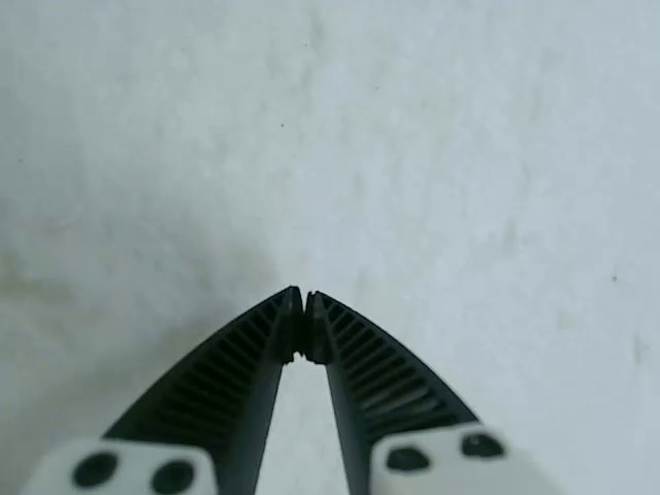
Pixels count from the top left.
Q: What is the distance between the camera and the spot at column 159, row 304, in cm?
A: 14.5cm.
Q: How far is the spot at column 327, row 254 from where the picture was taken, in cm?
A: 16.6cm.
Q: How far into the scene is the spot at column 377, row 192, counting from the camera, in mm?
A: 173mm.
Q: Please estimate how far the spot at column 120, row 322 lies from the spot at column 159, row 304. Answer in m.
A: 0.012m.
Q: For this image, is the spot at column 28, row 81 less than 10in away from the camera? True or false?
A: True.
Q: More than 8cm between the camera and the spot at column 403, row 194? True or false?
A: True.
